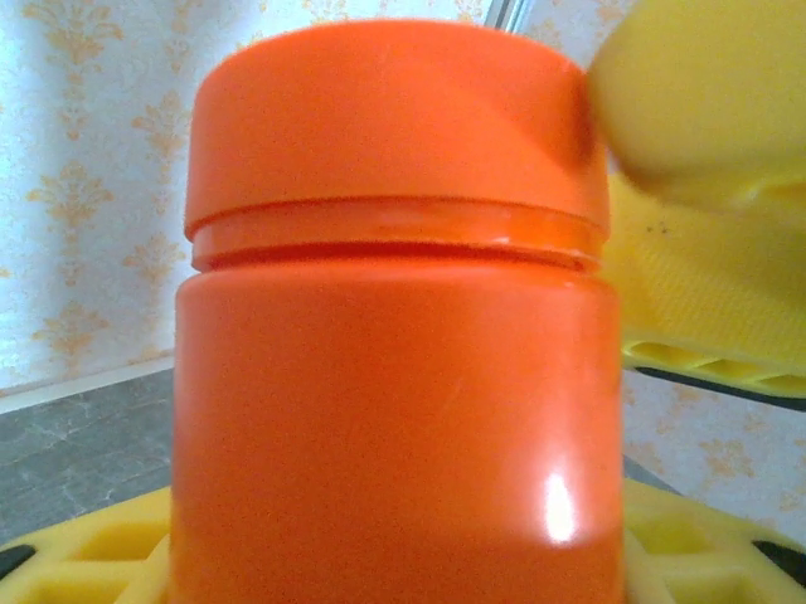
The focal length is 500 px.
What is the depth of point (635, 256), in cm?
8.4
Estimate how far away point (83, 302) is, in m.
0.433
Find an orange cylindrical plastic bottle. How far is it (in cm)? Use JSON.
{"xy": [398, 434], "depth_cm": 4.8}
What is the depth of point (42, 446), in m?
0.367
